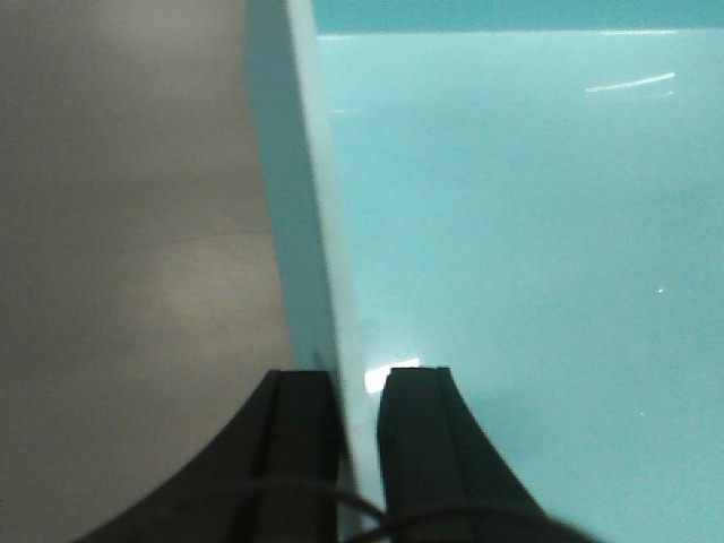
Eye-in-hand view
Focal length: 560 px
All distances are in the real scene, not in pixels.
**Question:** Calculate the distance from the spot at pixel [417, 19] to the spot at pixel [558, 471]. Reply in plain English.
**Answer:** Straight-line distance, the spot at pixel [417, 19] to the spot at pixel [558, 471]: 176 mm.

**Question:** I want to know how far the spot at pixel [441, 85] is from the spot at pixel [708, 170]. Reply in plain English.
**Answer:** A straight line from the spot at pixel [441, 85] to the spot at pixel [708, 170] would be 120 mm long.

**Question:** What is the distance between the camera and the spot at pixel [417, 19]? Reply in plain English.
**Answer:** The range from the camera to the spot at pixel [417, 19] is 209 mm.

**Question:** Find the distance between the spot at pixel [441, 85] and the camera. Reply in plain English.
**Answer:** The spot at pixel [441, 85] has a depth from the camera of 209 mm.

**Question:** How far off is the spot at pixel [540, 354] from whoever took this picture? Reply in plain English.
**Answer:** From where the picture was taken, the spot at pixel [540, 354] is about 210 mm away.

